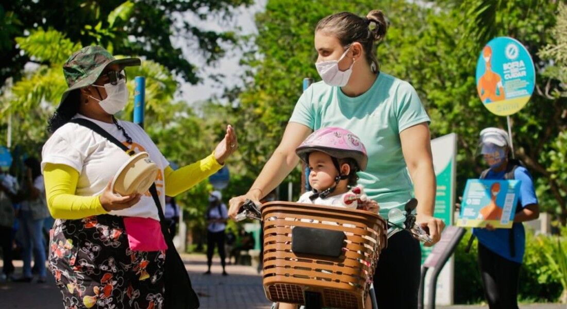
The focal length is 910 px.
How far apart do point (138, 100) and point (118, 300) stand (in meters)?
4.51

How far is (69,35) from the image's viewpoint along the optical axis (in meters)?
13.2

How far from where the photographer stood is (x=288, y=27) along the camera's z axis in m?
40.1

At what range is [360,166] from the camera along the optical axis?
12.8ft

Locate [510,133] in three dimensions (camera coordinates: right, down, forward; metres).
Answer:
(2.38, -0.22, 9.59)

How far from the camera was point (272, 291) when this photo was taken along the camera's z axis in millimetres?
3631

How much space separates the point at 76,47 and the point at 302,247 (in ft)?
40.2

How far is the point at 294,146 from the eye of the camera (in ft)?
14.7

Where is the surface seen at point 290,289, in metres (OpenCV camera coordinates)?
(0.03, 0.53, 3.60)

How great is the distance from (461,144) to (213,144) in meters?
26.4

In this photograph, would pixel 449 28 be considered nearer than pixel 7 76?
No

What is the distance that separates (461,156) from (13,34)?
23.3 m

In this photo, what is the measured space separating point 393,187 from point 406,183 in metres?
0.10

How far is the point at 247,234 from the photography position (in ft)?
107

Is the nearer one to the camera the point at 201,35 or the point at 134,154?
the point at 134,154

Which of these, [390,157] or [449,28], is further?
[449,28]

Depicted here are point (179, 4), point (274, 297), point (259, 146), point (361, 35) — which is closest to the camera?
point (274, 297)

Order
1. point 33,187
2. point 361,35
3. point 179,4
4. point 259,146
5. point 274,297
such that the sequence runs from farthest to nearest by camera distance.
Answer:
point 259,146 > point 179,4 > point 33,187 > point 361,35 > point 274,297

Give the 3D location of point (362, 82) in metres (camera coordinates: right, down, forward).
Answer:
(0.38, -0.35, 4.38)

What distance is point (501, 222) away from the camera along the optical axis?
775 centimetres

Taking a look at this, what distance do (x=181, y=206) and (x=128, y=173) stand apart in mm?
47476

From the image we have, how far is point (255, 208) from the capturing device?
394 centimetres

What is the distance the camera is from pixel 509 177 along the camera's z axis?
802cm
